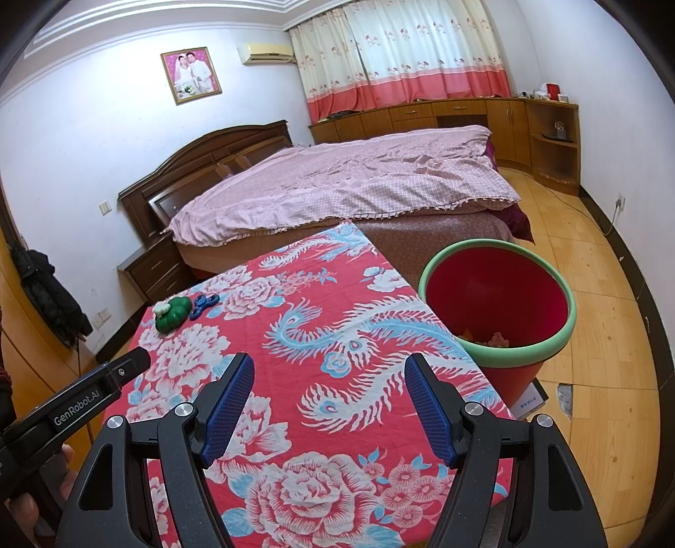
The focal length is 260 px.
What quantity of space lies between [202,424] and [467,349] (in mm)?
264

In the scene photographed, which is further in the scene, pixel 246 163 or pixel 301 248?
pixel 246 163

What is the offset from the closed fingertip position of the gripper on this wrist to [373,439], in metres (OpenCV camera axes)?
(0.035, 0.093, 0.065)

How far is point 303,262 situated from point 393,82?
322.1cm

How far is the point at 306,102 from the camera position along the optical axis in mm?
2908

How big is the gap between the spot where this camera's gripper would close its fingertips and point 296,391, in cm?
15.5

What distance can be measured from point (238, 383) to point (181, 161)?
7.735ft

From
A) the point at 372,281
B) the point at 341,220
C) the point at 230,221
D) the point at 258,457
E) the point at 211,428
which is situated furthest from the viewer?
the point at 230,221

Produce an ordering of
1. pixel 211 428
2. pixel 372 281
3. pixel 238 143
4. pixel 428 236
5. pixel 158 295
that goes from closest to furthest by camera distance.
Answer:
1. pixel 211 428
2. pixel 372 281
3. pixel 428 236
4. pixel 158 295
5. pixel 238 143

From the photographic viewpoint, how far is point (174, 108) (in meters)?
1.579

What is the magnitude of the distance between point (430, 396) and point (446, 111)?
3073mm

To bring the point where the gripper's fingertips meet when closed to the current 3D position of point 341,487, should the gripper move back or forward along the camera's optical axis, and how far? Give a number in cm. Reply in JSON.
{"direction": "forward", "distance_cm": 3.7}

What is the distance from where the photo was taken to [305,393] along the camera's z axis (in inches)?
10.10

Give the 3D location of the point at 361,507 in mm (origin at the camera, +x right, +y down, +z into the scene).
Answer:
(23, 169, 148)

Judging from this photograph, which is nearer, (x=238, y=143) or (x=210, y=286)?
(x=210, y=286)

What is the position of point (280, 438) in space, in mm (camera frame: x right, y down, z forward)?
(-50, 145, 219)

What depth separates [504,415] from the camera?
165 millimetres

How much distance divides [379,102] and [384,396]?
3.433 metres

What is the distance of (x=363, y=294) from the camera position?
1.163ft

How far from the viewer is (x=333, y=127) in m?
2.918

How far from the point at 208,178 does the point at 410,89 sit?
2500mm

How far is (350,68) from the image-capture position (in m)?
2.421

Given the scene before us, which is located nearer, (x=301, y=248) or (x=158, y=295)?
(x=301, y=248)

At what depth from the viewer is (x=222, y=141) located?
2042 millimetres

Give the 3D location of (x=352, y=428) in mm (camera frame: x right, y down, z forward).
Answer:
(18, 126, 210)

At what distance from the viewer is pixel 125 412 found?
28.9cm

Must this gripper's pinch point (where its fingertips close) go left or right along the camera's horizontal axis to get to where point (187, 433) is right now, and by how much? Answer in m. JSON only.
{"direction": "left", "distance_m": 0.047}
